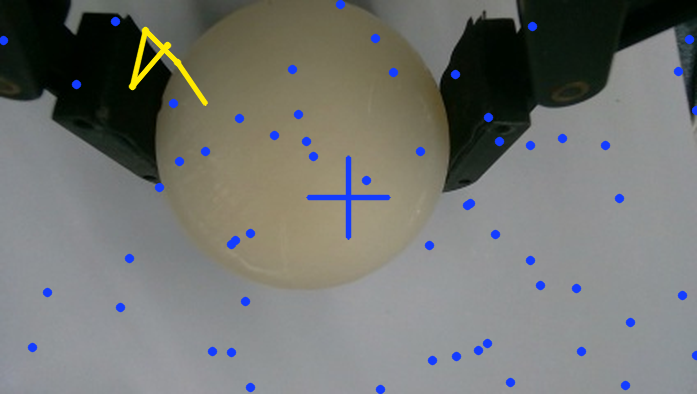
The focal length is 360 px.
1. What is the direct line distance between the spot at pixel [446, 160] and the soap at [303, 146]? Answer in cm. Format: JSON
{"estimate_cm": 3.2}
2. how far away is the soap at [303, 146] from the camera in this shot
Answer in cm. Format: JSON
{"estimate_cm": 6.8}
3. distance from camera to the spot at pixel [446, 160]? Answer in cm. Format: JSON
{"estimate_cm": 7.8}
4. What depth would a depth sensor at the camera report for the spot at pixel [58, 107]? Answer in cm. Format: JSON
{"estimate_cm": 6.3}
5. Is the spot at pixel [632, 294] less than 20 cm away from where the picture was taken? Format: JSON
{"estimate": true}
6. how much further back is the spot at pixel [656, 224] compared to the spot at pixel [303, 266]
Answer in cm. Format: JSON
{"estimate_cm": 5.5}
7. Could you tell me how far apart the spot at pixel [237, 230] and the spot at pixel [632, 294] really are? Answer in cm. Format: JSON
{"estimate_cm": 14.8}
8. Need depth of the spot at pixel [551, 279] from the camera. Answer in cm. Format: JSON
{"estimate_cm": 13.2}
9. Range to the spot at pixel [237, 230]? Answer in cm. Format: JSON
{"estimate_cm": 7.1}
